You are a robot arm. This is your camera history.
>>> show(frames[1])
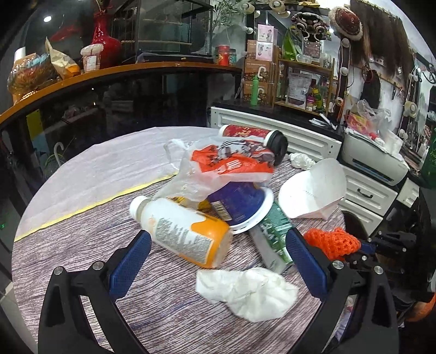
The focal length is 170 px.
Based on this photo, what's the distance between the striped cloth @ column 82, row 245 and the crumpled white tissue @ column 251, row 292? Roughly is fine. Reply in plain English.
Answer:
25 cm
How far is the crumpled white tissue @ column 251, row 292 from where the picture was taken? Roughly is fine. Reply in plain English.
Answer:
Its depth is about 15 cm.
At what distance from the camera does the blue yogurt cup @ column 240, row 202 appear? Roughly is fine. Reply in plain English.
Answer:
Depth: 20 cm.
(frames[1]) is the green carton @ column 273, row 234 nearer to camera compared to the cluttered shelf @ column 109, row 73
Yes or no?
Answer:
Yes
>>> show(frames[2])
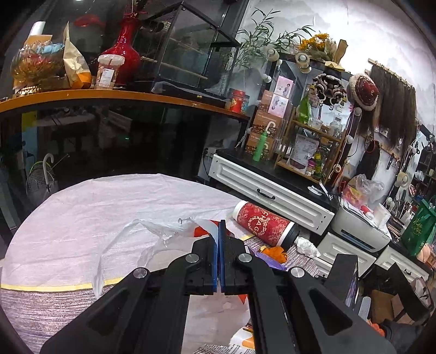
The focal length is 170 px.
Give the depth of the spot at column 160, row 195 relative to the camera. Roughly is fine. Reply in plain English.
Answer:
It's about 48 cm away.
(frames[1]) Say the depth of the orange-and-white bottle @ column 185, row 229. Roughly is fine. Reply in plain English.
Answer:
It's about 17 cm away.
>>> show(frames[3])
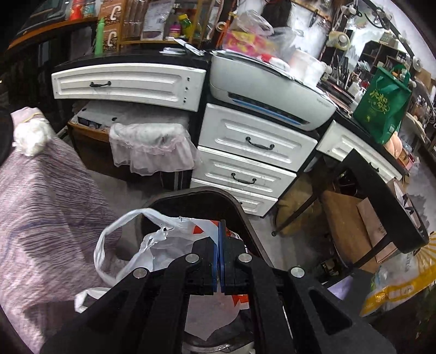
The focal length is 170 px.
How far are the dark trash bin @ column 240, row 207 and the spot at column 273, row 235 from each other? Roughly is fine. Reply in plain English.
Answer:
Looks like 70 cm.
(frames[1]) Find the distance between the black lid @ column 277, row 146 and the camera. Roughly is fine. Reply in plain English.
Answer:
The depth is 35 cm.
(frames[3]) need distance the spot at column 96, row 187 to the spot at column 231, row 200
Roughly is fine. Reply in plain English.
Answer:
Close to 27 cm.
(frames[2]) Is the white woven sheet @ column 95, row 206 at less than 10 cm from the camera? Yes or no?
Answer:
No
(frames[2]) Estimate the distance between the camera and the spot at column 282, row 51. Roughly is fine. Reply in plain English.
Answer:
Estimated at 92 cm.
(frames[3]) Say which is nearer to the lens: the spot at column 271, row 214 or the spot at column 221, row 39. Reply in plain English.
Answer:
Looks like the spot at column 221, row 39.
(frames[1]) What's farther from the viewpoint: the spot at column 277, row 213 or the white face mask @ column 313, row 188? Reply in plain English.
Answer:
It would be the white face mask @ column 313, row 188.
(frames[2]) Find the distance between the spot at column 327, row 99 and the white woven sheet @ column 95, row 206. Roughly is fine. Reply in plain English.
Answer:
Just about 131 cm.
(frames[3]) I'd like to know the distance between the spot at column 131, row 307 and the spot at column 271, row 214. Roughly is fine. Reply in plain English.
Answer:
Around 106 cm.
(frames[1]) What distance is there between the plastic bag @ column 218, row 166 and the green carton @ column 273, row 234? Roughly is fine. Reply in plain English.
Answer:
Approximately 10 cm.
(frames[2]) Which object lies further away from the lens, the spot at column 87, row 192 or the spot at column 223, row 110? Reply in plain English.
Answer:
It would be the spot at column 223, row 110.
